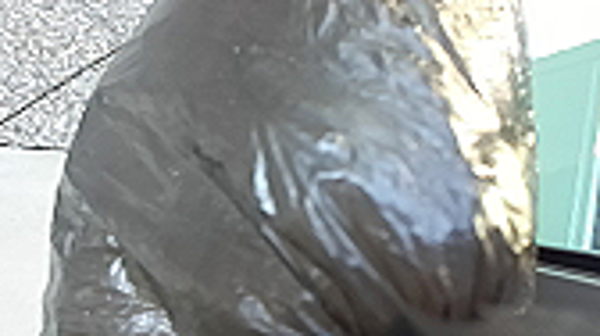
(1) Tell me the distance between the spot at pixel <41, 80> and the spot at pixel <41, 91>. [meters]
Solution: 0.027 meters.
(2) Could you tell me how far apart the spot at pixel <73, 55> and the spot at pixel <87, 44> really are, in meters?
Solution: 0.047 meters.
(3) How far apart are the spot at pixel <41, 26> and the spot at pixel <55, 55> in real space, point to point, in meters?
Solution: 0.082 meters.
